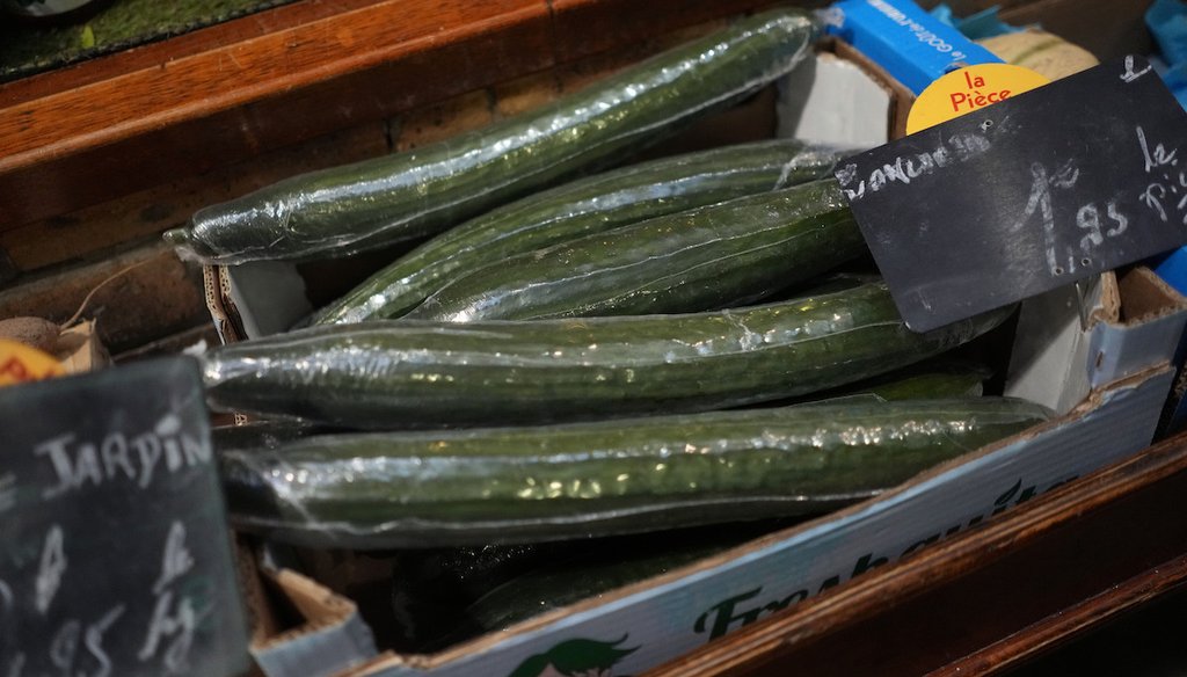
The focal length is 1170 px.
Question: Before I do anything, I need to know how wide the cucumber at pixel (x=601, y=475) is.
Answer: It measures about 4.1 centimeters.

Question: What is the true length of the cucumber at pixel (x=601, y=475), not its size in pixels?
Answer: Approximately 31.0 centimeters.

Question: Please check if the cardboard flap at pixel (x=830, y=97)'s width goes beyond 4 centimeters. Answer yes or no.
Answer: Yes

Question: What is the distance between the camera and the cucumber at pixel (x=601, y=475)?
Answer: Looks like 44.1 centimeters.

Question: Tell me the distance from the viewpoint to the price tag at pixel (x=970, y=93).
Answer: Roughly 55.3 centimeters.

